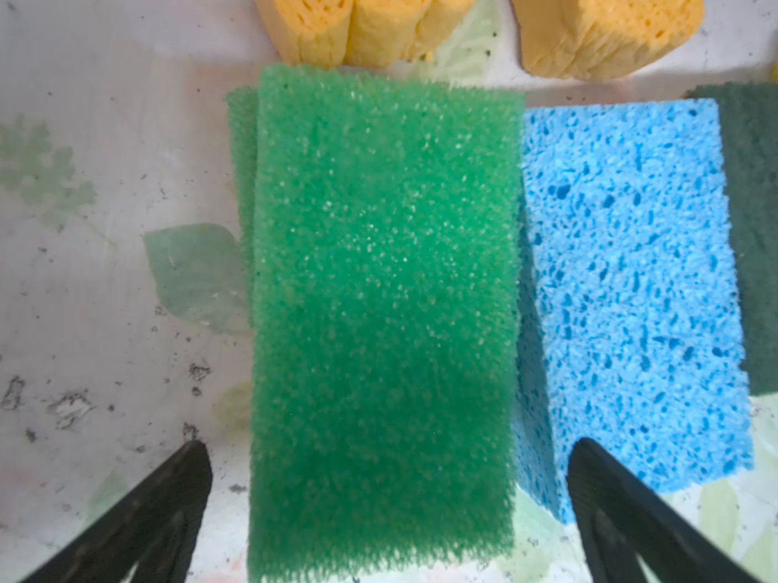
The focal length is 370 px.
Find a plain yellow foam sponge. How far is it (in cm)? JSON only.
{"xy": [608, 0], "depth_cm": 11.7}
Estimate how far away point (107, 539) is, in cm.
6.4
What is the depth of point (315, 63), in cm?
10.9
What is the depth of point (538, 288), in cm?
11.2
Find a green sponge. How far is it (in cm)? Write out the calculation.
Pixel: (388, 179)
Endpoints: (254, 327), (517, 333)
Size in pixels = sqrt((517 - 254)^2 + (333 - 327)^2) = 263 px
Real size ≈ 6.6 cm
Depth = focal length * real size / size in pixels = 370 * 6.6 / 263 = 9.3 cm
